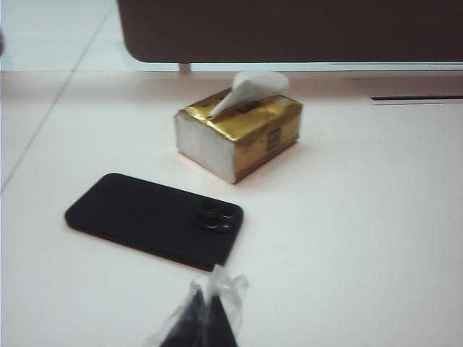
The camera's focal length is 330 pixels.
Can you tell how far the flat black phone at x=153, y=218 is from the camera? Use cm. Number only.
32
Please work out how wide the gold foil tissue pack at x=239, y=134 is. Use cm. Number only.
15
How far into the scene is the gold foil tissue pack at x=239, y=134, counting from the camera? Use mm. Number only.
352
